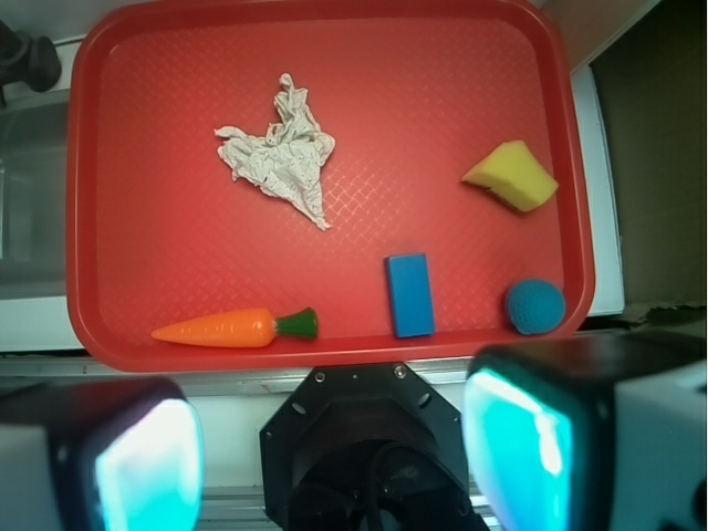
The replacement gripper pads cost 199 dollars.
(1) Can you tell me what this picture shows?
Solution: A red tray seen from above holds a crumpled whitish piece of material, a yellow chunk, a toy carrot, a blue block and a blue ball, with the gripper at the bottom edge.
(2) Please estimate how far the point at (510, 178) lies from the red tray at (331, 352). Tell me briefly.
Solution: 18.4 centimeters or so.
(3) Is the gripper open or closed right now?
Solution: It is open.
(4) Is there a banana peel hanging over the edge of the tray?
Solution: No, there is no banana peel hanging over the edge.
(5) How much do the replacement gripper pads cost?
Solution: The replacement gripper pads cost 199 dollars.
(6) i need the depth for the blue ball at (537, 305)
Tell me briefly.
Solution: About 26.4 centimeters from the camera.
